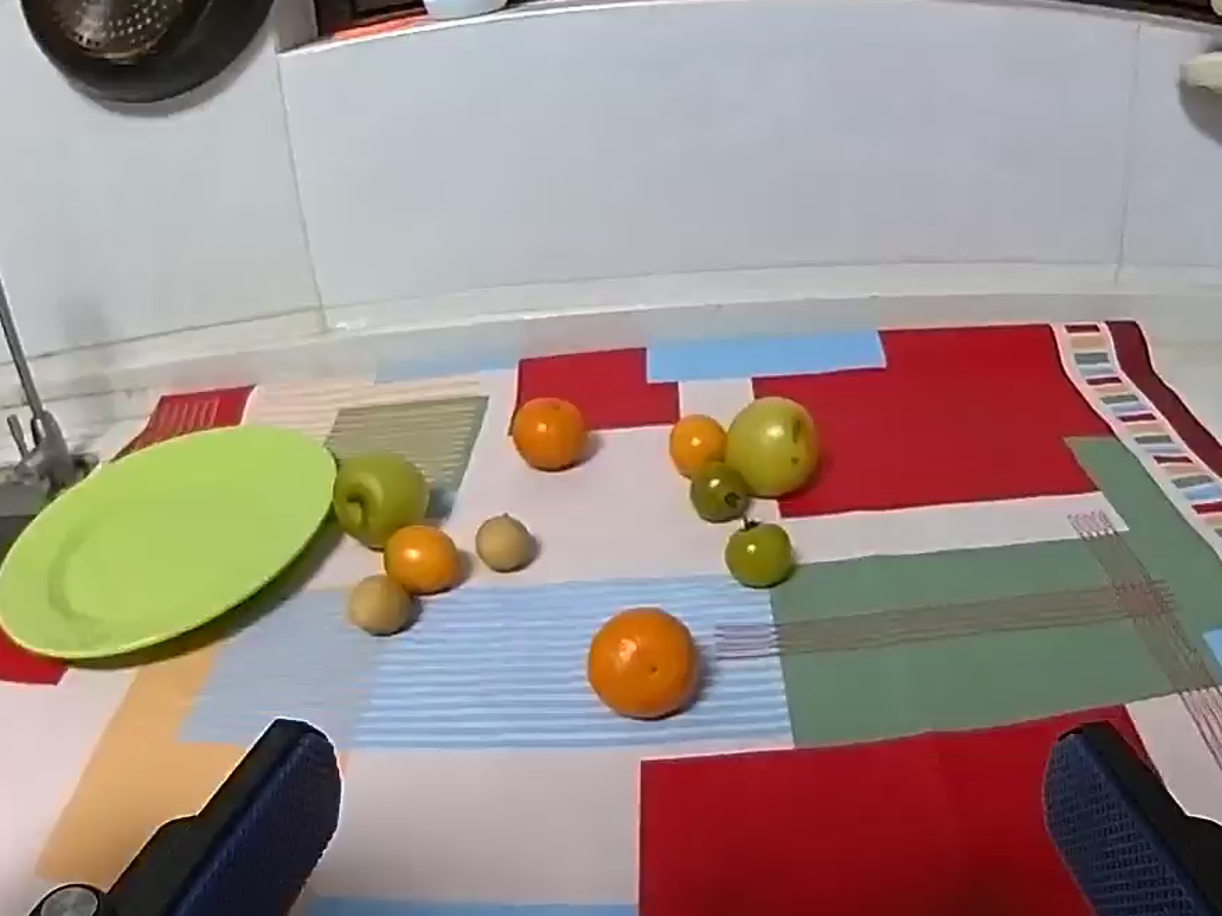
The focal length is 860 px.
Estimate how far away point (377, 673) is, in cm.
33.9
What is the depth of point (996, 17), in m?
0.485
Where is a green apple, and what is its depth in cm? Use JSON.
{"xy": [381, 495], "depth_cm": 39.5}
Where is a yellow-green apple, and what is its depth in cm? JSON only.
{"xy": [775, 446], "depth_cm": 41.8}
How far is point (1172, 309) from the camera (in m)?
0.580
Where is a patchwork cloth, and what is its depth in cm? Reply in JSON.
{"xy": [818, 848], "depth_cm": 25.9}
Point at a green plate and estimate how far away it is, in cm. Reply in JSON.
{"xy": [166, 545], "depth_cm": 41.6}
